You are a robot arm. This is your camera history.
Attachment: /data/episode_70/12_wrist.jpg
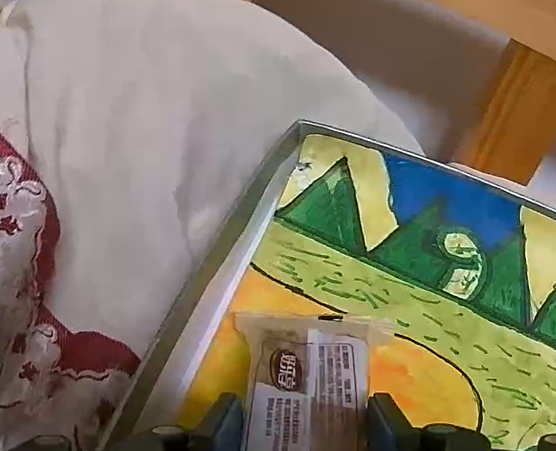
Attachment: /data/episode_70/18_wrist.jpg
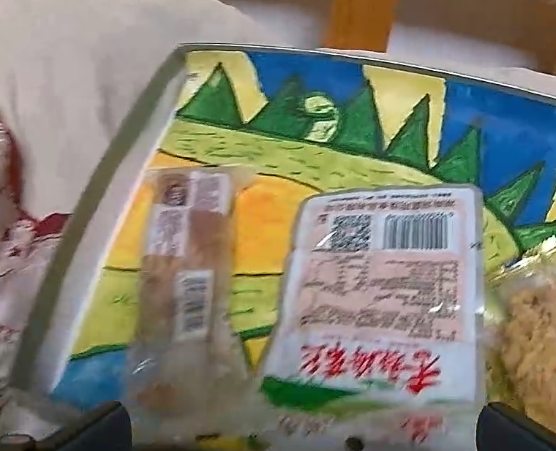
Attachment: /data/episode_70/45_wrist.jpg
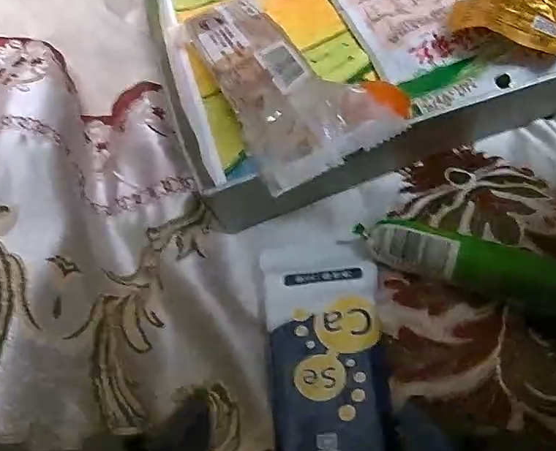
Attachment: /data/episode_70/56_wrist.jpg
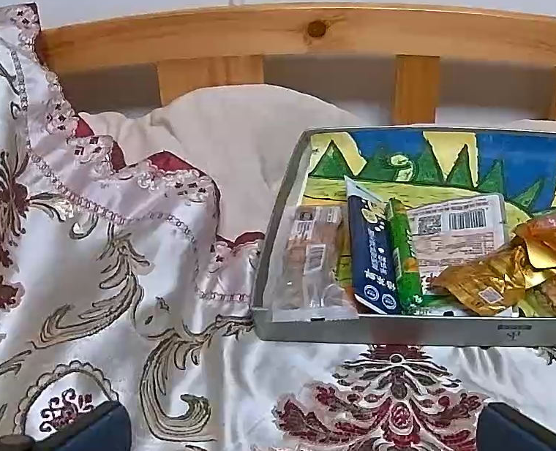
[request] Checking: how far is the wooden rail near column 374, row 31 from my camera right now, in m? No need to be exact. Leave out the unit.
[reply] 0.53
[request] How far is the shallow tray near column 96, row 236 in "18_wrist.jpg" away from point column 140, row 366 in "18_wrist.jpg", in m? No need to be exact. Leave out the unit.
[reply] 0.10
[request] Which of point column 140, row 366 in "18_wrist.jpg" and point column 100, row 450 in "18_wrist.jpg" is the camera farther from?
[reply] point column 140, row 366 in "18_wrist.jpg"
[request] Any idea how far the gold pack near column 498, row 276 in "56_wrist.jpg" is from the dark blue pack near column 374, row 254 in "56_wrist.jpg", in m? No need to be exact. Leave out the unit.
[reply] 0.09
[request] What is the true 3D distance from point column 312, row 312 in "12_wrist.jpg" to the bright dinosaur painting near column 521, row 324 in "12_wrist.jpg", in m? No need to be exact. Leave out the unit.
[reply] 0.10
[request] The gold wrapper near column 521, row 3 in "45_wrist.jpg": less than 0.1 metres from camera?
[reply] No.
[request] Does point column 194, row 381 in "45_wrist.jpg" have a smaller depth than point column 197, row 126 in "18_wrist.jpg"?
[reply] Yes.
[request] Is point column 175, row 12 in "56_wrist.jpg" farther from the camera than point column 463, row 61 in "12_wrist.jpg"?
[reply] Yes.
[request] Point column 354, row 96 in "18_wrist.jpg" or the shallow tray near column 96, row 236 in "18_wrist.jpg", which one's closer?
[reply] shallow tray near column 96, row 236 in "18_wrist.jpg"
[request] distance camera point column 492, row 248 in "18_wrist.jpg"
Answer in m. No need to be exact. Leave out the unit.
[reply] 0.28
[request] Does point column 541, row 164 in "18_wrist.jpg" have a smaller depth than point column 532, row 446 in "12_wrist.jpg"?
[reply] No.
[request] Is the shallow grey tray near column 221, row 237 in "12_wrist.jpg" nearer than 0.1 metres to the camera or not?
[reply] No.
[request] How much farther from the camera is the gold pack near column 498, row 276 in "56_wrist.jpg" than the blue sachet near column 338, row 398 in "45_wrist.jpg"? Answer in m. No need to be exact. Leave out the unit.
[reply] 0.20
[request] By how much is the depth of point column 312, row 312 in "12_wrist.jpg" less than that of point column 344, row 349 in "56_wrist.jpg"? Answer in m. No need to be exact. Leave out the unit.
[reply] 0.14
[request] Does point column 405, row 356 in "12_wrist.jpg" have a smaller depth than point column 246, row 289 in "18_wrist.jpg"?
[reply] Yes.
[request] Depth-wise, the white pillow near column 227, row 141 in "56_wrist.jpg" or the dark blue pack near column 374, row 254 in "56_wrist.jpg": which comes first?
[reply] dark blue pack
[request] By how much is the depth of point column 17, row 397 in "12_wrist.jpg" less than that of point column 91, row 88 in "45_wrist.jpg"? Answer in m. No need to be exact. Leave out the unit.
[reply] 0.13
